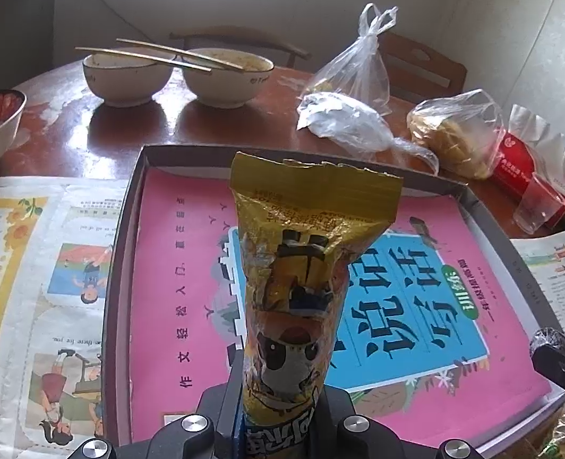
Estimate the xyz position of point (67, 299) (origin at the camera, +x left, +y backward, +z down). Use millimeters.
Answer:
(122, -154, 35)

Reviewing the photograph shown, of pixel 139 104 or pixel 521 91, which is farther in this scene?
pixel 521 91

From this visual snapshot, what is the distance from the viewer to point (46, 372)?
0.121 meters

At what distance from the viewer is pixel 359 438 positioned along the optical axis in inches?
2.55

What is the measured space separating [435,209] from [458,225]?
0.027 m

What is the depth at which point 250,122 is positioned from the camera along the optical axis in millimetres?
370

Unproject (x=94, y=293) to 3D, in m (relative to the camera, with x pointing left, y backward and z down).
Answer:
(0.107, -0.162, 0.033)

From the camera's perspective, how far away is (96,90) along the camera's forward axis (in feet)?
1.003

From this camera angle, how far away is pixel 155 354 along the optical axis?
13.7 centimetres

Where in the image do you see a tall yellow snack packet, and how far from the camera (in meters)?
[307, 285], 0.063 meters

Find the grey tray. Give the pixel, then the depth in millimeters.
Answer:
[121,253], 149 millimeters

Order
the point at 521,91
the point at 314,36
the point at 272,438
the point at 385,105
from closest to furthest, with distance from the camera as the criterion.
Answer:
the point at 272,438 < the point at 385,105 < the point at 521,91 < the point at 314,36

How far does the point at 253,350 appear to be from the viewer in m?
0.069

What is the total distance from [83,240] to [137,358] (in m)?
0.099

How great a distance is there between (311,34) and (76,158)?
1139 mm

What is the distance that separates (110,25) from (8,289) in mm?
1173

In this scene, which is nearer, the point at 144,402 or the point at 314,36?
the point at 144,402

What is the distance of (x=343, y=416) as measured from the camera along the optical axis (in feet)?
0.252

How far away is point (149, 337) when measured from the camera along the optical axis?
142 mm
